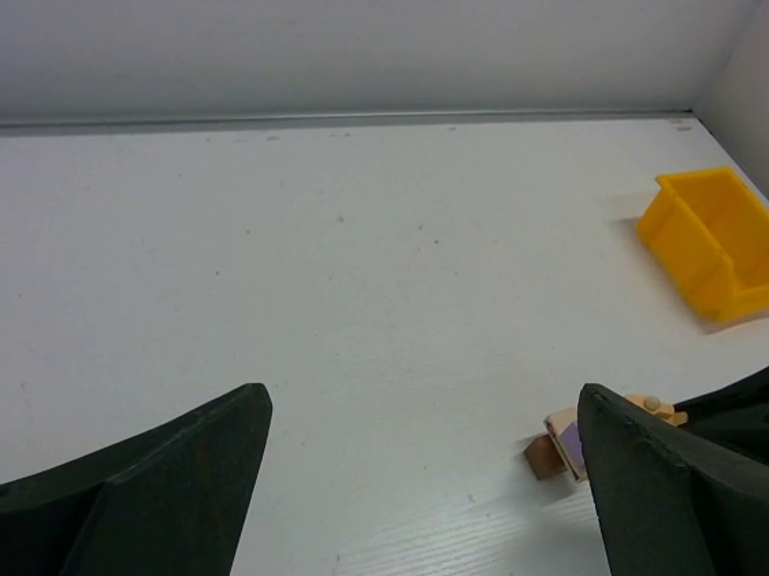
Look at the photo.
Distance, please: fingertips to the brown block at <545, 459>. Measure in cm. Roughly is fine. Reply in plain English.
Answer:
My estimate: 31 cm.
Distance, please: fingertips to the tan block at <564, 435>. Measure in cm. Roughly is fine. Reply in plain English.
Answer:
My estimate: 30 cm.
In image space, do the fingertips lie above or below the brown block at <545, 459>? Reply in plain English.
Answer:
The fingertips appear above the brown block at <545, 459> in the picture.
